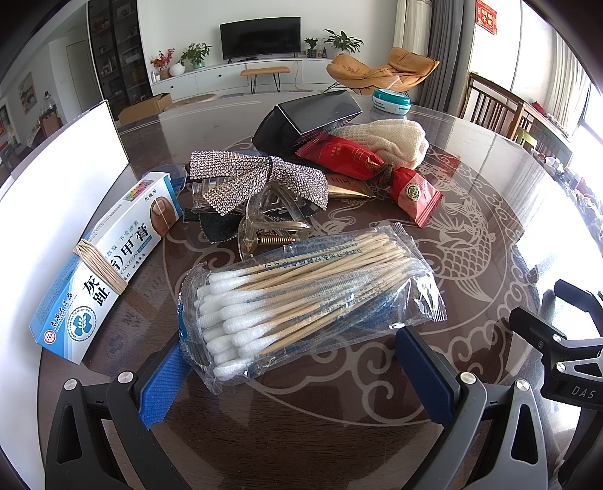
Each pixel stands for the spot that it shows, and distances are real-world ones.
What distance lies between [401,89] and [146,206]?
1.963m

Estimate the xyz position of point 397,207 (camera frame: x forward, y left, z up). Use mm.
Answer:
(176, -84, 45)

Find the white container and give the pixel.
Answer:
[57, 181]

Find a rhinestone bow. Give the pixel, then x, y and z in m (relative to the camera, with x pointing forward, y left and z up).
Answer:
[256, 181], at (0.114, 0.020, 0.042)

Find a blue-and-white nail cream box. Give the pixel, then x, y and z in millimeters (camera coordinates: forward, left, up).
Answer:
(109,264), at (111, 116, -1)

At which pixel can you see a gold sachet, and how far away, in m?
(347,187), 0.178 m

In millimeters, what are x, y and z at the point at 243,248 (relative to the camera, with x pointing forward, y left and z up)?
(119, 27, 7)

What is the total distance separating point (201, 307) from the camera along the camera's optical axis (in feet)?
0.318

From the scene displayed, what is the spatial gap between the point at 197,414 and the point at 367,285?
10.8 centimetres

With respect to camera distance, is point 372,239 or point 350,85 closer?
point 372,239

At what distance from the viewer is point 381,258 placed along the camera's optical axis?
124mm

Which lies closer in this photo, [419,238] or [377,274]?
[377,274]

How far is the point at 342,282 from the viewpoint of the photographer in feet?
0.357

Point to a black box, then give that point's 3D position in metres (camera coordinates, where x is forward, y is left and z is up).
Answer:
(305,117), at (0.162, -0.008, 0.117)

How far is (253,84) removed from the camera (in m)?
1.973

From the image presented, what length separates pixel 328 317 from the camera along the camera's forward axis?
0.100 metres

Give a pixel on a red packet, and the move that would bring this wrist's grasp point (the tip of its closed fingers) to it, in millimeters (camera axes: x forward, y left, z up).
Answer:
(346, 157), offset (41, -42, 120)

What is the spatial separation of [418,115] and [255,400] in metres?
0.515

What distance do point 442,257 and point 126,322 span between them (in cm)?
22.4

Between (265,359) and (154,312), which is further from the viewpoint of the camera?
(154,312)

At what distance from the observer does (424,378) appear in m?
0.076

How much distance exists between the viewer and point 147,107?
1.760m

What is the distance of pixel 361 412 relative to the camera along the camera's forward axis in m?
0.093
